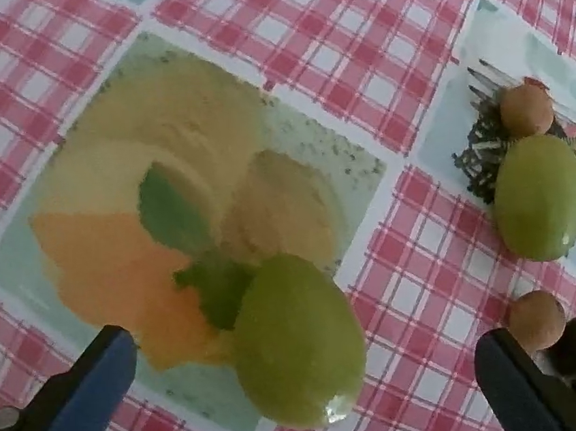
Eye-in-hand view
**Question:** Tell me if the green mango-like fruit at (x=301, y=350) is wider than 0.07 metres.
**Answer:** no

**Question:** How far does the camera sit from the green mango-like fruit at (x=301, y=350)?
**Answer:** 0.108 metres

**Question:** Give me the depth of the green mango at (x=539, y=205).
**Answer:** 0.137 metres

